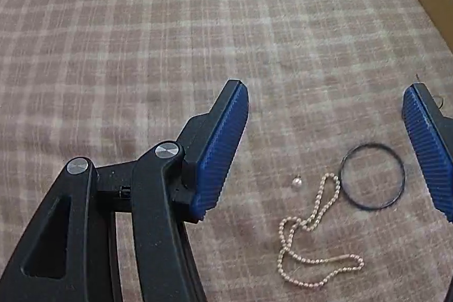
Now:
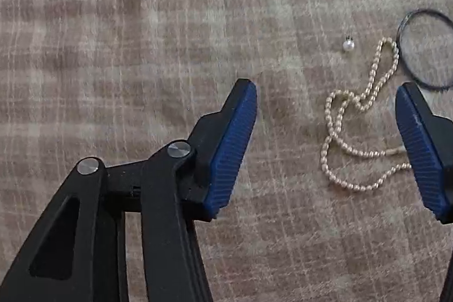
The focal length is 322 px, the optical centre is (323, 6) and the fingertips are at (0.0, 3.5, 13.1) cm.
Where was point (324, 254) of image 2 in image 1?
out of view
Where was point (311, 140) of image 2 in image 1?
[269, 252]
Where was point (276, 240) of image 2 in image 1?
out of view
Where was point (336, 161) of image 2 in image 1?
[289, 266]
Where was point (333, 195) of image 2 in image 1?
[288, 290]
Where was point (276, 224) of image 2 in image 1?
out of view
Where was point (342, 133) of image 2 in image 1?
[293, 247]
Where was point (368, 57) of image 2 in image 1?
[314, 189]
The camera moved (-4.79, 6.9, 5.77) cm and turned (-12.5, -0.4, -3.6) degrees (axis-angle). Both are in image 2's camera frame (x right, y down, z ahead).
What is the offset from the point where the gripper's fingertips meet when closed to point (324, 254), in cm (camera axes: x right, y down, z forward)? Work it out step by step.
Same point in image 1: out of view, so can't triangulate
Depth by eye ~ 15.7 cm
Right of the camera ~ 0.1 cm
Down from the camera ~ 15.6 cm
Offset = (right, down, depth) - fingertips = (0.1, 15.6, 15.7) - (0.0, 3.5, 13.1) = (0.1, 12.1, 2.6) cm
Would the fingertips close on that exact spot? no
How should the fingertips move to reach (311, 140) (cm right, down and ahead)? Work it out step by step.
Same point in image 1: (269, 252)
Lens distortion: too large to triangulate
Depth by eye ~ 19.2 cm
Right of the camera ~ -0.8 cm
Down from the camera ~ 8.6 cm
Offset = (right, down, depth) - fingertips = (-0.8, 8.6, 19.2) - (0.0, 3.5, 13.1) = (-0.8, 5.1, 6.1) cm
Would the fingertips close on that exact spot? no
